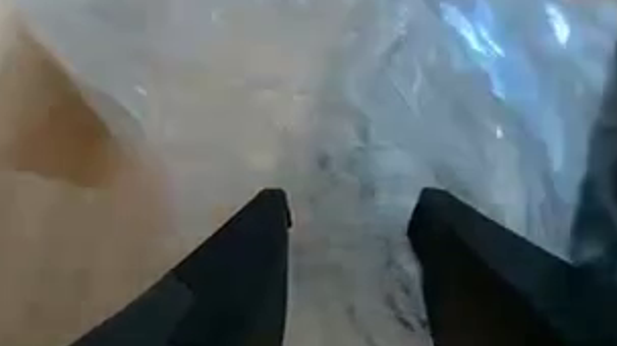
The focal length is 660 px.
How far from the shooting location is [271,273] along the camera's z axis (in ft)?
0.260

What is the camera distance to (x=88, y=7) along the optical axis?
19.7 cm

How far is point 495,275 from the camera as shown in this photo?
76mm

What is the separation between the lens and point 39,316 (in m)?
0.163

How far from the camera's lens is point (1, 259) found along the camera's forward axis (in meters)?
0.162

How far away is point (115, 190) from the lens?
185 mm

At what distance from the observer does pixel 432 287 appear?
0.098 m

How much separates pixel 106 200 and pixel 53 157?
18 mm

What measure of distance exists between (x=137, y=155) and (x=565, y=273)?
0.458 feet

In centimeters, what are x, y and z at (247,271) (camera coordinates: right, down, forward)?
(-0.7, 1.1, 7.6)

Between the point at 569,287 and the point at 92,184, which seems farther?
the point at 92,184

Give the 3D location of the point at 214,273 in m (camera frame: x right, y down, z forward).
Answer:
(-0.010, 0.011, 0.075)

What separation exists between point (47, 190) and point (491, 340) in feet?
0.437

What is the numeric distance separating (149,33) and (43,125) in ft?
0.144

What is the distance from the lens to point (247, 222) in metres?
0.090
